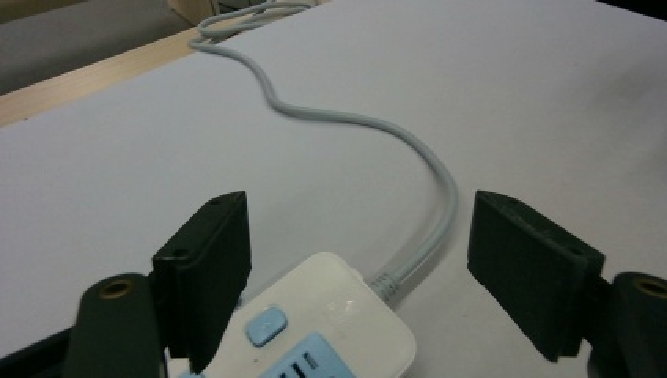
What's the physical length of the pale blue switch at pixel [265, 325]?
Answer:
1.9 cm
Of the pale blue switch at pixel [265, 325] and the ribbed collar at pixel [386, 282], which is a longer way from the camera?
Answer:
The ribbed collar
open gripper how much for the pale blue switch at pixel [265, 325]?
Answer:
1.2 cm
